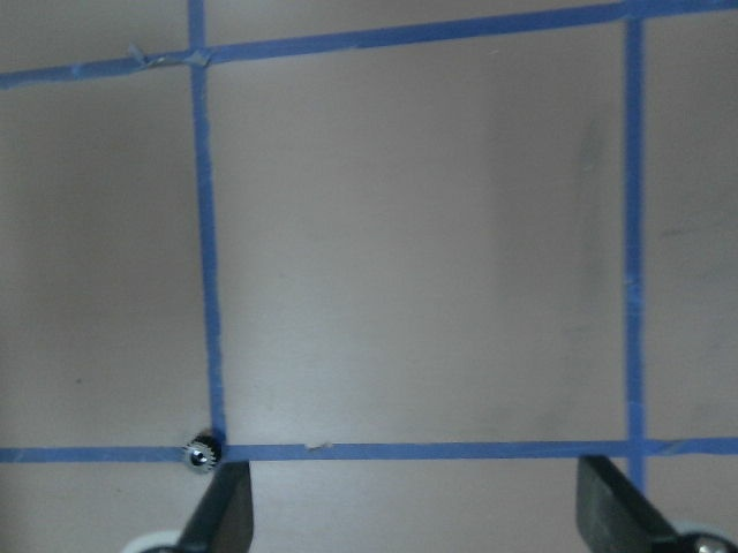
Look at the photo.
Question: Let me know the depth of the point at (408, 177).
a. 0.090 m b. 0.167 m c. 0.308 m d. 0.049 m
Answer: c.

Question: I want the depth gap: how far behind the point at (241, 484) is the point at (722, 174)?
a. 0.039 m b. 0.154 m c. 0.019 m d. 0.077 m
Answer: b.

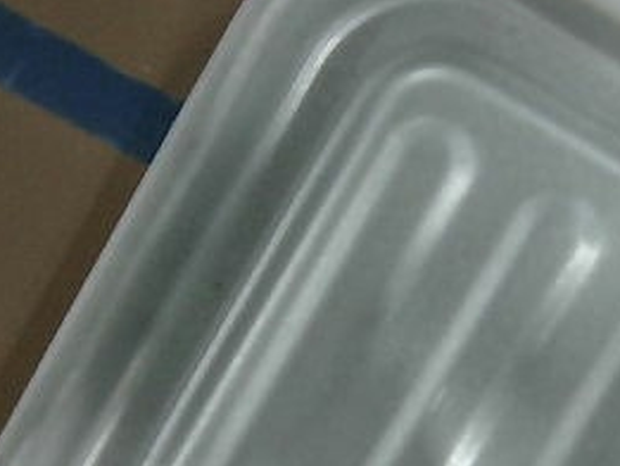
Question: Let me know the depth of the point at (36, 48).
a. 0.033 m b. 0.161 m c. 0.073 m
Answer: b.

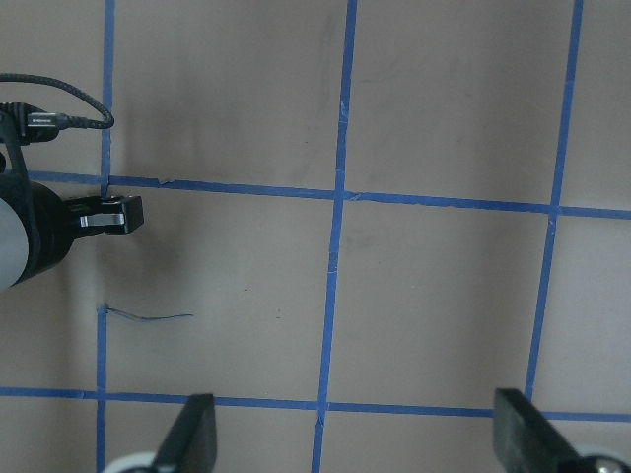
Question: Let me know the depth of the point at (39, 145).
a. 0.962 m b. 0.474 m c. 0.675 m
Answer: b.

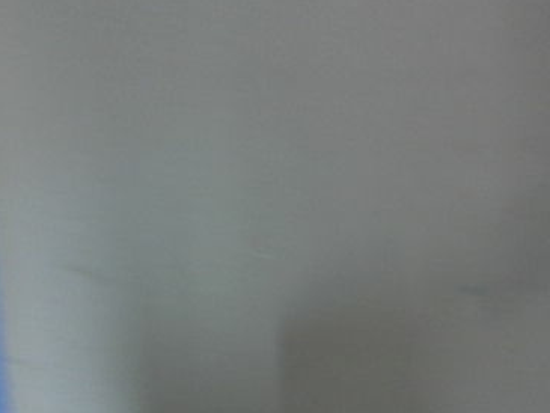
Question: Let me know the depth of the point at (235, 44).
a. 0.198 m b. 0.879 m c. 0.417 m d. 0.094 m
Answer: a.

